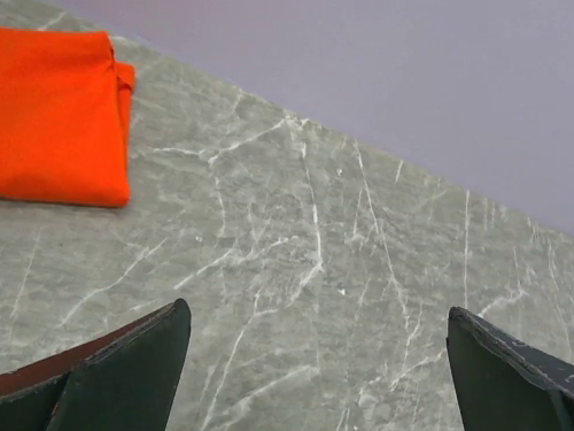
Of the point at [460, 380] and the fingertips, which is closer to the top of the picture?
The fingertips
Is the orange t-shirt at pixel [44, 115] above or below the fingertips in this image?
Above
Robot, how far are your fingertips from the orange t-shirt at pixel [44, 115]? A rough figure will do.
Around 41 cm
